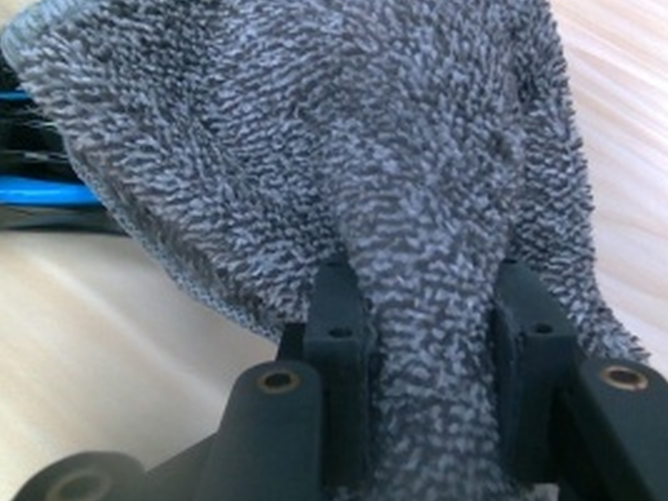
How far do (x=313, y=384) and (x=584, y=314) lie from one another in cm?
6.4

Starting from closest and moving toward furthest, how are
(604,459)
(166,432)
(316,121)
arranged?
(604,459)
(316,121)
(166,432)

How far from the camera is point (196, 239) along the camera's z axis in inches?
4.25

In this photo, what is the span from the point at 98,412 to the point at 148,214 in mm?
92

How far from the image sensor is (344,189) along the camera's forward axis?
0.329 feet

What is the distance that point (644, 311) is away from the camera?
0.182m

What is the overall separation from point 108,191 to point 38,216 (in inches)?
3.22

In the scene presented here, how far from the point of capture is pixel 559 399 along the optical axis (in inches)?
2.82

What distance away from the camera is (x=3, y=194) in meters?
0.176

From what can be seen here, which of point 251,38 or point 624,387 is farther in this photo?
point 251,38

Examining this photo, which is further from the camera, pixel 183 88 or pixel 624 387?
pixel 183 88

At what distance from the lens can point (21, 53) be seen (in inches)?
3.98

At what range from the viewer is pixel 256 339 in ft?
0.596

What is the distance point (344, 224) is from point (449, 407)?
0.037m

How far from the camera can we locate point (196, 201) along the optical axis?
106 millimetres

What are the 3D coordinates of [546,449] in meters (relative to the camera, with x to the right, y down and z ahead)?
(0.031, 0.029, 0.075)

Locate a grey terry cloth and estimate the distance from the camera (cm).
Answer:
(341, 136), 10.8 cm

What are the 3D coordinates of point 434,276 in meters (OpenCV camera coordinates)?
(0.016, 0.004, 0.087)
